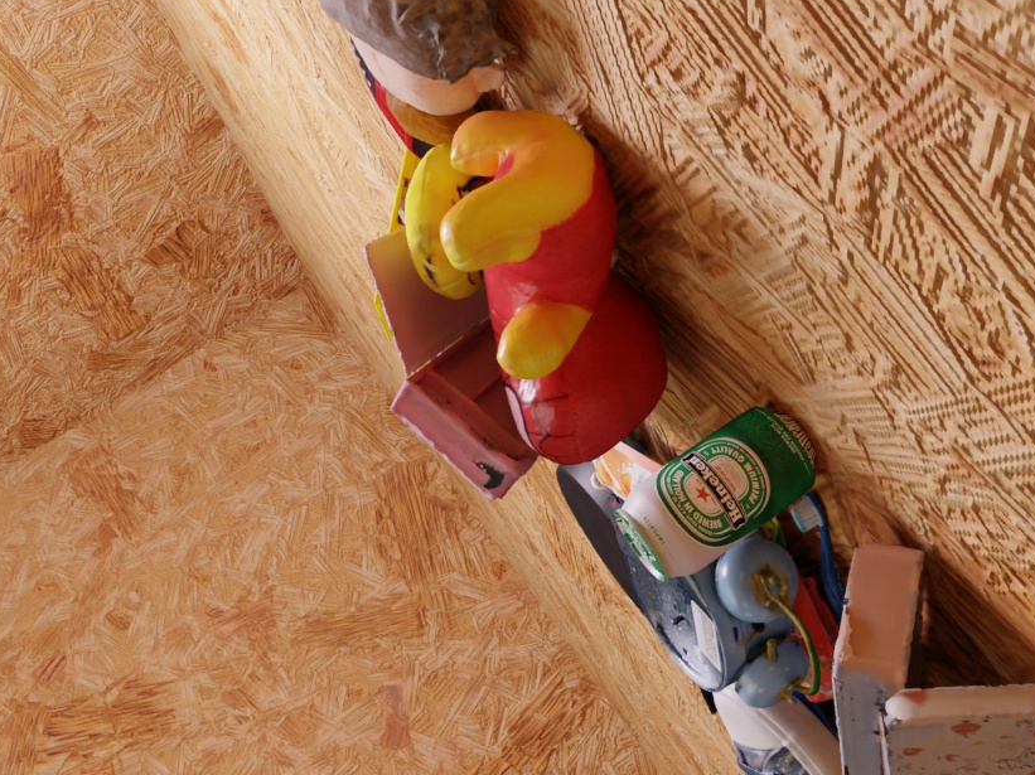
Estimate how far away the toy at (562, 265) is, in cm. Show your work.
Opposite edges: (484, 111), (596, 457)
True size ≈ 20.5 cm
Apparent size = √((596 − 484)² + (457 − 111)²) = 364 px
Focal length ≈ 1160 px
Distance = focal length × true size ÷ apparent size = 1160 × 20.5 ÷ 364 = 65.3 cm
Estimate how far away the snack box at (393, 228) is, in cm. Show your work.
Opposite edges: (412, 147), (386, 332)
True size ≈ 15.7 cm
Apparent size = √((412 − 386)² + (332 − 147)²) = 187 px
Distance = focal length × true size ÷ apparent size = 1160 × 15.7 ÷ 187 = 97.4 cm
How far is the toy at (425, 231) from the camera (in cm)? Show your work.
Opposite edges: (435, 146), (449, 298)
True size ≈ 9.2 cm
Apparent size = √((449 − 435)² + (298 − 146)²) = 153 px
Distance = focal length × true size ÷ apparent size = 1160 × 9.2 ÷ 153 = 69.8 cm
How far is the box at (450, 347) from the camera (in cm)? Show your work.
Opposite edges: (397, 228), (486, 496)
True size ≈ 19.1 cm
Apparent size = √((486 − 397)² + (496 − 228)²) = 282 px
Distance = focal length × true size ÷ apparent size = 1160 × 19.1 ÷ 282 = 78.6 cm
